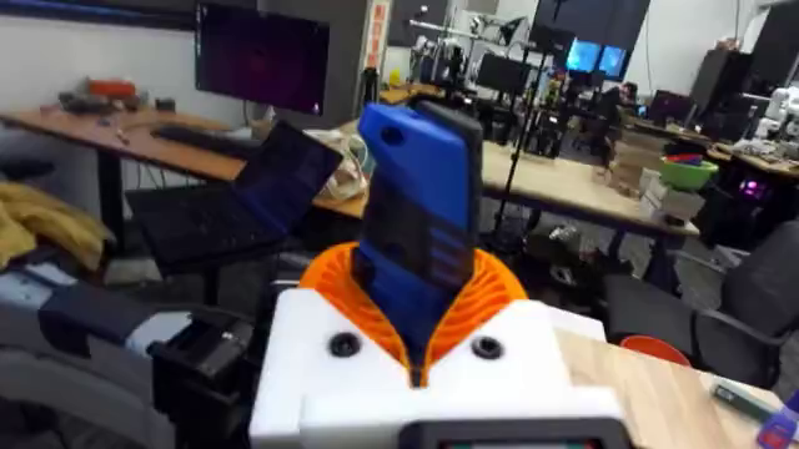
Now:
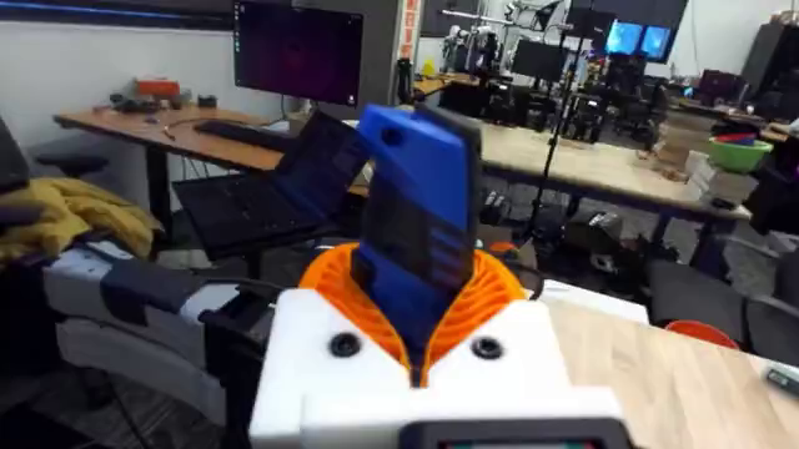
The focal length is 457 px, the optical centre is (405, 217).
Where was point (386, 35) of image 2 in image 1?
[352, 45]
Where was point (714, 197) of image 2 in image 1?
[665, 214]
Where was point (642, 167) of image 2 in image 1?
[599, 183]
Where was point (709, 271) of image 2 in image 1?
[661, 285]
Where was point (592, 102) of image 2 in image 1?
[552, 118]
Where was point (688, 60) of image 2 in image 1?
[642, 80]
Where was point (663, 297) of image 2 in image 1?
[618, 311]
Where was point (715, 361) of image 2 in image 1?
[667, 377]
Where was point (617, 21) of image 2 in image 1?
[577, 40]
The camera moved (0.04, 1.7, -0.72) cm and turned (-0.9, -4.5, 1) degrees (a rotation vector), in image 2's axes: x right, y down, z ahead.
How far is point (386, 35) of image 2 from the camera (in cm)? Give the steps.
Match in image 1: (352, 45)
Lens distortion: small
Without the rotation = (352, 45) rotated by (0.9, 4.5, -1) degrees = (385, 39)
Parallax in y = 39 − 35 = 4 px, too small to triangulate
Depth by eye ≈ 283.1 cm
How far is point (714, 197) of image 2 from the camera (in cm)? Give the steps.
Match in image 1: (665, 214)
Lens distortion: small
Without the rotation = (665, 214) rotated by (0.9, 4.5, -1) degrees = (715, 201)
Parallax in y = 201 − 197 = 4 px, too small to triangulate
Depth by eye ≈ 183.4 cm
